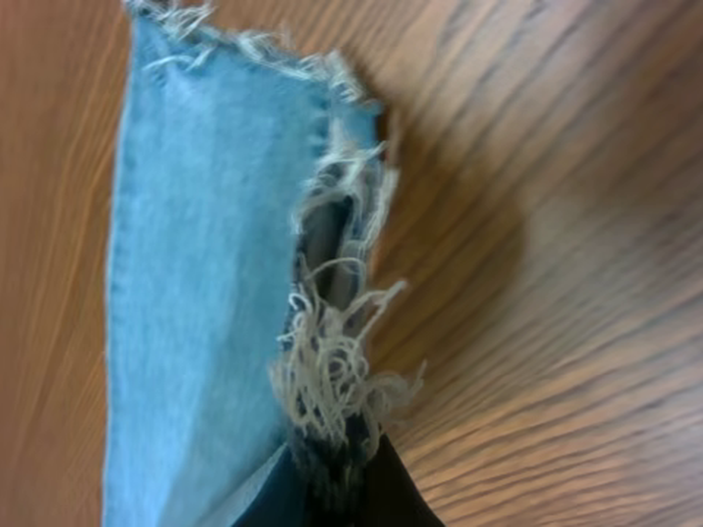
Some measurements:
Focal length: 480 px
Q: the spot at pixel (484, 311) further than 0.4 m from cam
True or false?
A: false
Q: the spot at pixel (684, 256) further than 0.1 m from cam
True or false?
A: true
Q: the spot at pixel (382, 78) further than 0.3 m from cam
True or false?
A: false
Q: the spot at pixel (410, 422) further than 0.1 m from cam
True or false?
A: true
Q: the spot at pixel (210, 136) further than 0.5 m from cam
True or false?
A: false
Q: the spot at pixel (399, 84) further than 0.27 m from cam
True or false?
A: false
